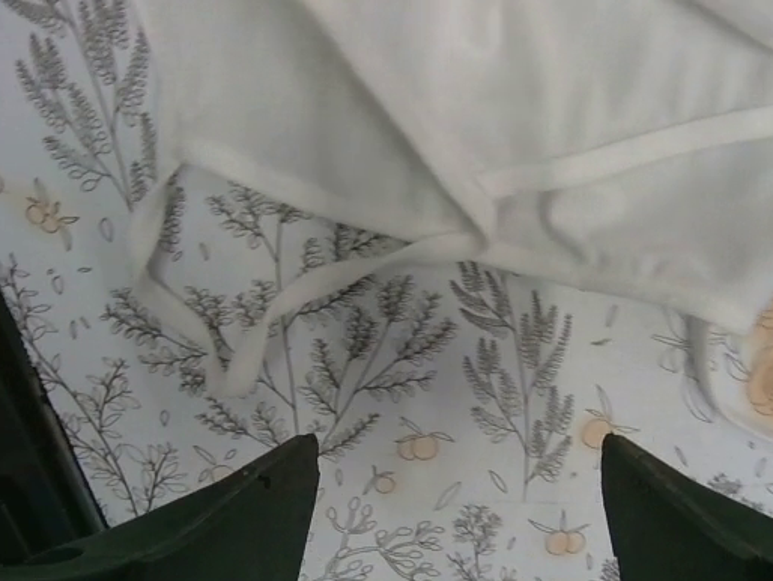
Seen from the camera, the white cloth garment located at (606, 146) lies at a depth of 0.168 m.
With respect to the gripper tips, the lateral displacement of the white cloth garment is 0.042 m to the right.
